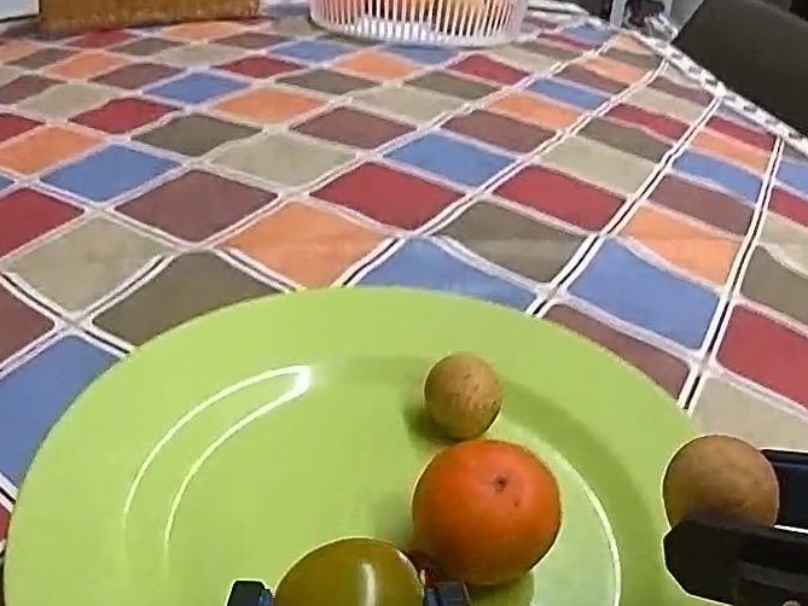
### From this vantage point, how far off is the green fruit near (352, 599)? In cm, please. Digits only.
11.7

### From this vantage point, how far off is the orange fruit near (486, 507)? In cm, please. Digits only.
18.8

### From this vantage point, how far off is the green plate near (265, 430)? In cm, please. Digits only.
24.5

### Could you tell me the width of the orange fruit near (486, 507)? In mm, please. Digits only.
40

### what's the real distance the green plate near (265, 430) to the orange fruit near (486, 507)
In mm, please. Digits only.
87

